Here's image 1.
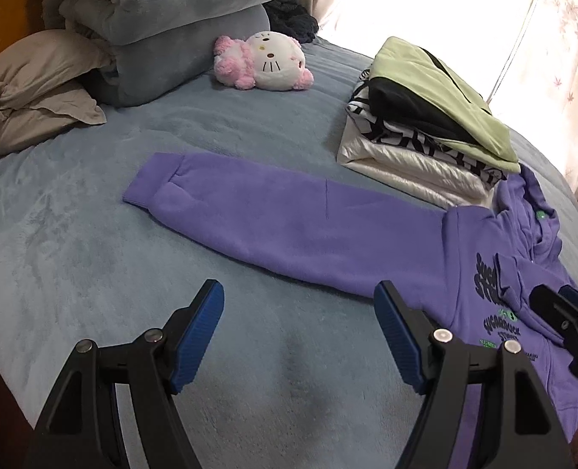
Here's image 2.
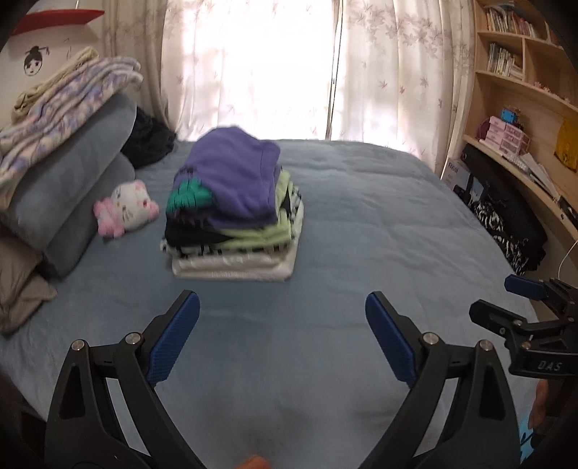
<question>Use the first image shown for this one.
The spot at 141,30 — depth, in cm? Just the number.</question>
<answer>32.4</answer>
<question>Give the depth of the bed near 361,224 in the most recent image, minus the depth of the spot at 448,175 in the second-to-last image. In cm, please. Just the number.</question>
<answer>41.8</answer>
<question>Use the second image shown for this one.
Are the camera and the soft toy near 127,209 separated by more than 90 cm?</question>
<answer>no</answer>
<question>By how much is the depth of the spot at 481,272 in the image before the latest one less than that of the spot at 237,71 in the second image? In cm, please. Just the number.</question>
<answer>95.0</answer>
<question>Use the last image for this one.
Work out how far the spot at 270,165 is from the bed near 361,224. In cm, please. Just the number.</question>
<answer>40.8</answer>
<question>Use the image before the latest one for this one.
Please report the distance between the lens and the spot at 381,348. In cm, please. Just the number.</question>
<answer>23.5</answer>
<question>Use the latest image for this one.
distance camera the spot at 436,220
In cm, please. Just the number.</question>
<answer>82.4</answer>
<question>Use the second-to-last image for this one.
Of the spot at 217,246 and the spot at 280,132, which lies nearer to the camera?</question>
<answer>spot at 217,246</answer>
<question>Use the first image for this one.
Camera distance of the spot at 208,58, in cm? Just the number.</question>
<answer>53.4</answer>
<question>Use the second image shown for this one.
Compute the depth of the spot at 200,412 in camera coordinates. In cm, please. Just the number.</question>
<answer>31.1</answer>
